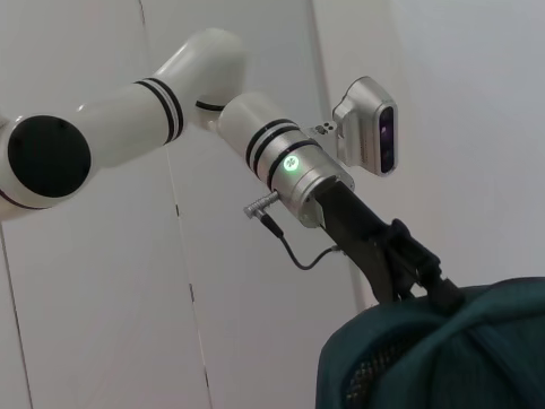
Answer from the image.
Q1. Between the point at <478, 193> and the point at <1, 279>, which is further from where the shot was taken?
A1. The point at <1, 279>

Q2. How far away from the viewer does the point at <32, 102> sit?
A2. 1.40m

Q3. Find the distance between the point at <1, 279> and the point at <44, 84>.
A3. 0.40m

